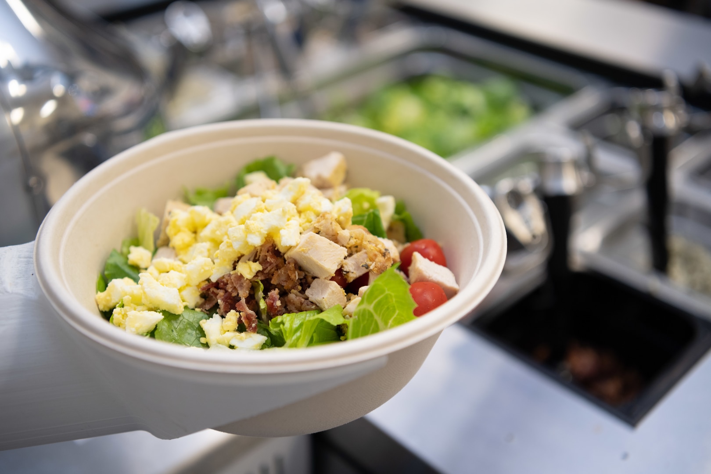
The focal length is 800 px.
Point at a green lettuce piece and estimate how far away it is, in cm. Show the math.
Pixel: (308, 327)
Opposite edges: (272, 332), (346, 321)
Span in pixels = sqrt((346 - 272)^2 + (332 - 321)^2) = 75 px
Actual span: about 3.1 cm
Depth = focal length * actual span / span in pixels = 800 * 3.1 / 75 = 33.1 cm
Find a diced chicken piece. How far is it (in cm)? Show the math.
Pixel: (317, 255)
Opposite edges: (292, 247), (342, 262)
Span in pixels = sqrt((342 - 292)^2 + (262 - 247)^2) = 52 px
Actual span: about 2.2 cm
Depth = focal length * actual span / span in pixels = 800 * 2.2 / 52 = 33.8 cm
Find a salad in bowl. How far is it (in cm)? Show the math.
Pixel: (274, 262)
Opposite edges: (98, 279), (442, 251)
Span in pixels = sqrt((442 - 98)^2 + (279 - 251)^2) = 345 px
Actual span: about 14.9 cm
Depth = focal length * actual span / span in pixels = 800 * 14.9 / 345 = 34.6 cm
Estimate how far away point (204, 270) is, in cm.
34.6
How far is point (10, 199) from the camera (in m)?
0.425
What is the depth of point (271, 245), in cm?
34.3
